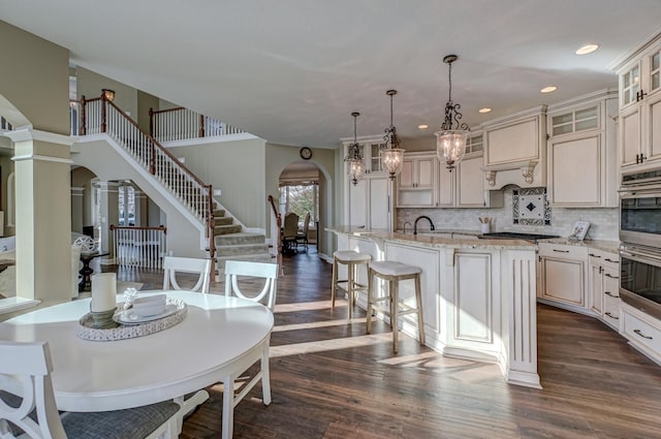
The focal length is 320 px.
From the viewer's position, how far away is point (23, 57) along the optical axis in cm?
238

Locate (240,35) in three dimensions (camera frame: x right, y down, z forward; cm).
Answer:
(-70, -143, 247)

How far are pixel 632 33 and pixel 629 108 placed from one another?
74cm

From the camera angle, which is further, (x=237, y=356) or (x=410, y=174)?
(x=410, y=174)

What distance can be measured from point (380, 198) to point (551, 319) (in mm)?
3226

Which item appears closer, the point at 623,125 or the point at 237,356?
the point at 237,356

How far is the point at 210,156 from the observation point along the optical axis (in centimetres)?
746

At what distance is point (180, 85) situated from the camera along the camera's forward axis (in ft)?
11.5

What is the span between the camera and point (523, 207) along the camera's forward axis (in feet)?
16.2

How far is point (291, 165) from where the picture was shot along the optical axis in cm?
996

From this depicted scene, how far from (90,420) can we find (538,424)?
228cm

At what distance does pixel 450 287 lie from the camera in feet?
9.08

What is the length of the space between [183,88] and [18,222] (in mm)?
2033

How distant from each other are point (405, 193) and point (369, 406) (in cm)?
470

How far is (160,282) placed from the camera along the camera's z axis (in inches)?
218

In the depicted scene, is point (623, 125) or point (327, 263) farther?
point (327, 263)

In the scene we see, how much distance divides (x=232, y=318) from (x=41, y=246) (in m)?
1.93

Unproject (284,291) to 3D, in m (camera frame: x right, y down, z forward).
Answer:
(-0.71, 1.12, 4.90)

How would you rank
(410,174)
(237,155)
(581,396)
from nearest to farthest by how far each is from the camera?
1. (581,396)
2. (410,174)
3. (237,155)

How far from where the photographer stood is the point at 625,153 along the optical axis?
2971mm

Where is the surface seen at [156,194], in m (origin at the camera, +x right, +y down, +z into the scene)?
(-3.50, -0.50, 6.39)

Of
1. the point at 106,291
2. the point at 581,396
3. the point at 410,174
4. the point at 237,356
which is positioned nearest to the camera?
the point at 237,356

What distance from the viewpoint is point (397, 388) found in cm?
225
